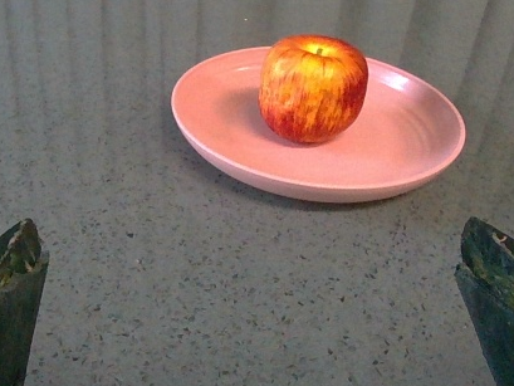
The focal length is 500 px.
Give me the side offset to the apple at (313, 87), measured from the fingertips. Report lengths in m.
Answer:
Estimate: 0.062 m to the right.
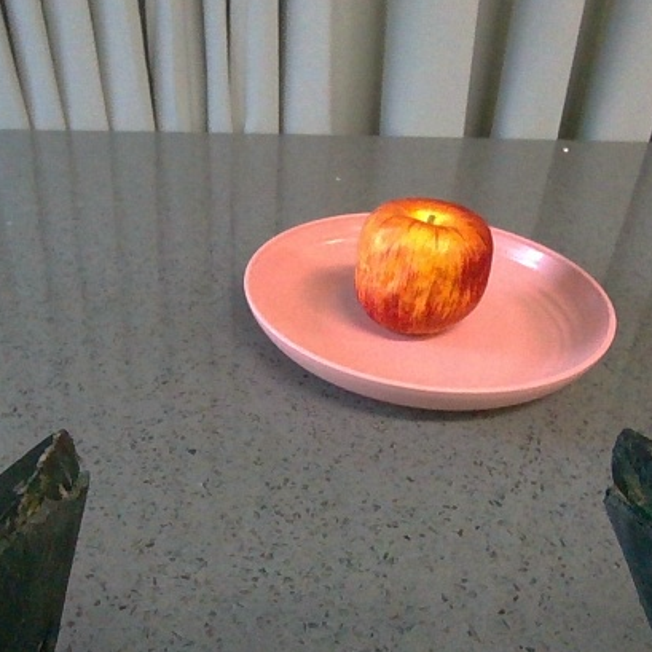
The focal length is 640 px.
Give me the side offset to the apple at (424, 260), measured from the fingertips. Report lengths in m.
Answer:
Estimate: 0.062 m to the right.
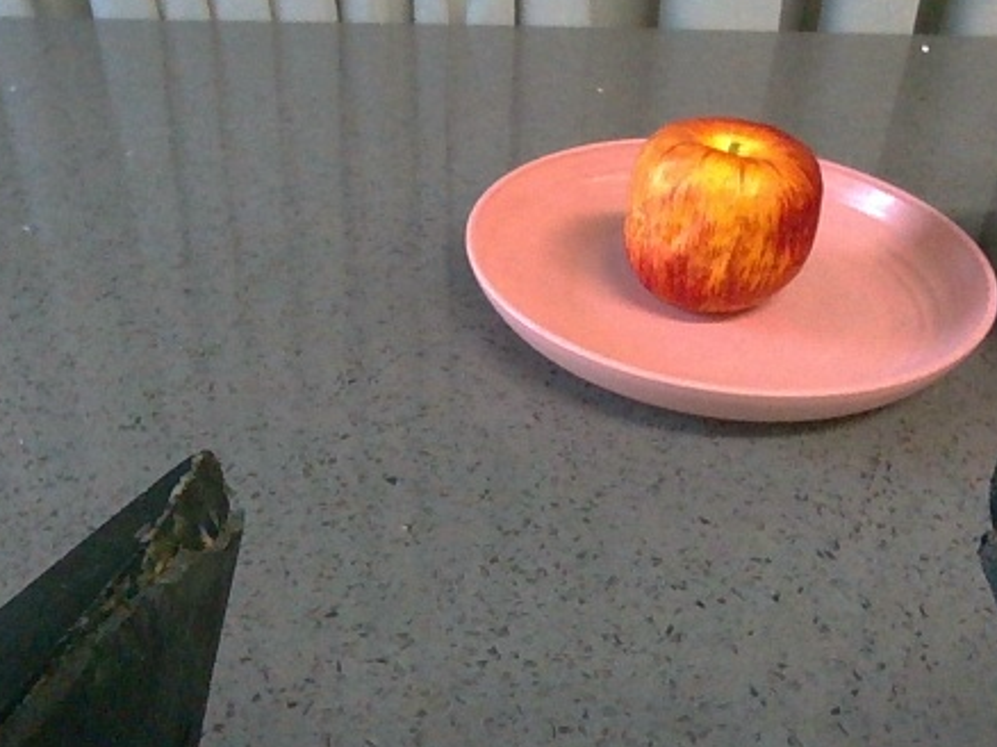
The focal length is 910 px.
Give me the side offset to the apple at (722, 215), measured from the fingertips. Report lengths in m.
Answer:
Estimate: 0.062 m to the right.
